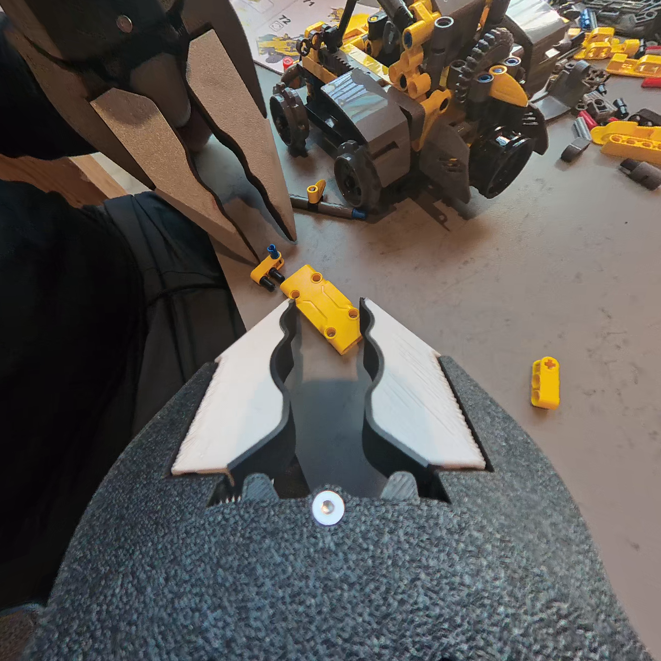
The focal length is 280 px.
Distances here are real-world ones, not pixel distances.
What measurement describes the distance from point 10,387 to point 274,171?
0.222 metres

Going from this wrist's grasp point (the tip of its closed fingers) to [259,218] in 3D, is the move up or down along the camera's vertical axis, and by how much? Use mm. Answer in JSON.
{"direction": "up", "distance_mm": 65}

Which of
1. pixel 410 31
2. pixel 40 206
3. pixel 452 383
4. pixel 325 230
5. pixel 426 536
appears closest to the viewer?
pixel 426 536

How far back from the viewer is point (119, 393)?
9.72 inches

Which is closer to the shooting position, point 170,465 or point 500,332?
point 170,465

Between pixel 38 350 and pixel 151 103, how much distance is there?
0.182m

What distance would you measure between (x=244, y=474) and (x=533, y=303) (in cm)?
16.2

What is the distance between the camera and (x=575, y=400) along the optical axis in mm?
130

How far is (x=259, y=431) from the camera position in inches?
2.76

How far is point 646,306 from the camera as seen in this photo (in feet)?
0.465

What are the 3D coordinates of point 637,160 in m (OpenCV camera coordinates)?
(0.192, -0.107, 0.174)

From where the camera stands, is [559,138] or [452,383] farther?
[559,138]

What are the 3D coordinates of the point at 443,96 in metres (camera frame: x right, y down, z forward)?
(0.055, -0.115, 0.136)

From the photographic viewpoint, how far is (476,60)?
0.123 m

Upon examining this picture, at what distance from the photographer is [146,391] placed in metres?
0.255

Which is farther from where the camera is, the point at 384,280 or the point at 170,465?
the point at 384,280

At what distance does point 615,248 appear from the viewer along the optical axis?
155mm

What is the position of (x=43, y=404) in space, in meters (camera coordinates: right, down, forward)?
(-0.207, 0.053, 0.200)

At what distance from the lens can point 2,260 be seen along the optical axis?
0.189 m

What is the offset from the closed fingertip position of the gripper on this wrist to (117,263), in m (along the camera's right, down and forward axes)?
(-0.207, -0.051, 0.117)

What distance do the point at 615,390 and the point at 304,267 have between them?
0.549ft

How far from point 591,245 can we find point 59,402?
0.372m

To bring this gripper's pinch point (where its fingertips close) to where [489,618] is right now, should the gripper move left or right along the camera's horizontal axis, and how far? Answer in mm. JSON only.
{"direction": "right", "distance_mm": 23}

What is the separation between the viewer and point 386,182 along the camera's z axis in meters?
0.151

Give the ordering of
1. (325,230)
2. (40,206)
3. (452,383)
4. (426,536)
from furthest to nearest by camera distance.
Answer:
(40,206) > (325,230) > (452,383) > (426,536)

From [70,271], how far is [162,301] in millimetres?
74

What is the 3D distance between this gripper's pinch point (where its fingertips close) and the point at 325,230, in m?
0.063
